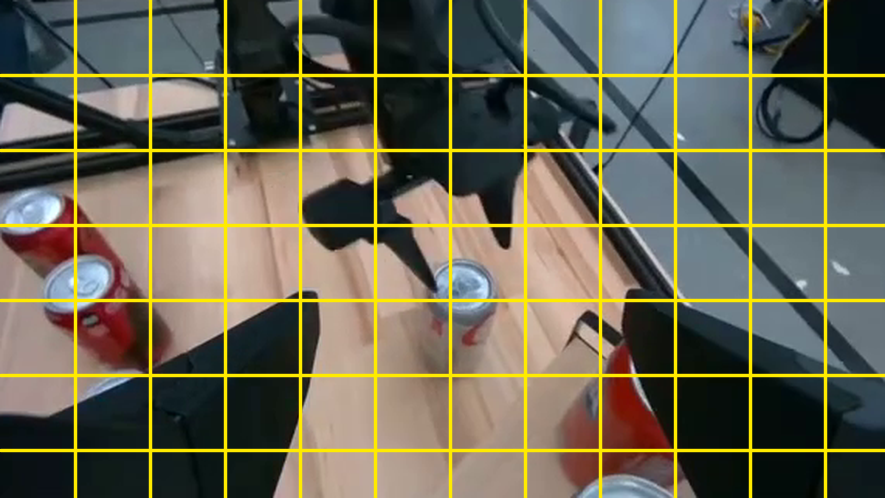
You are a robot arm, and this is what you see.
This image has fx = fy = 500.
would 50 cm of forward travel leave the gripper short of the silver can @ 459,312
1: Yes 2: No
2
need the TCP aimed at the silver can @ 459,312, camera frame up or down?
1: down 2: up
1
